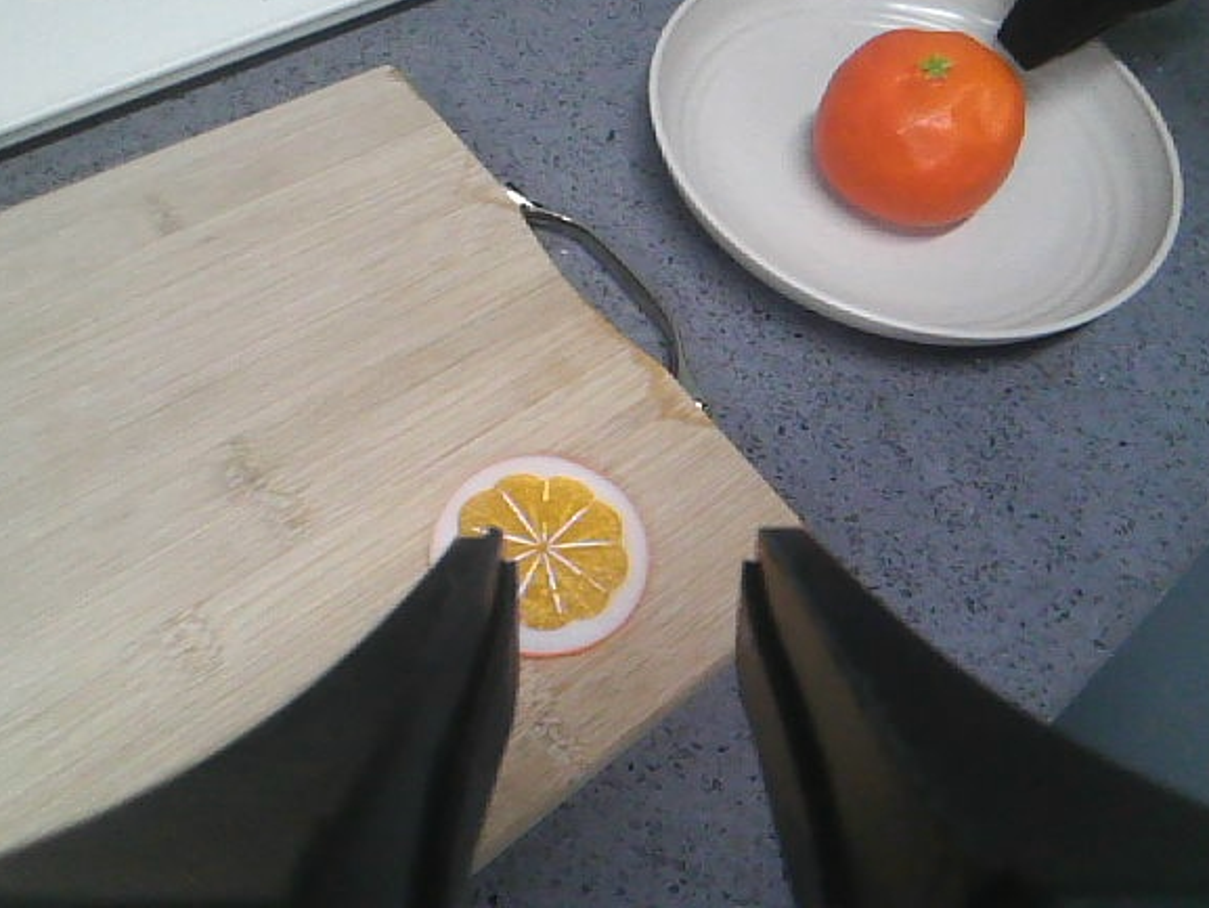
Q1. How wide is the orange, for grasping purposes? Round it.
A1. 7 cm

Q2. Please report the distance between the lens and the orange. Round it.
A2. 35 cm

Q3. the depth at the plate? Round it.
A3. 41 cm

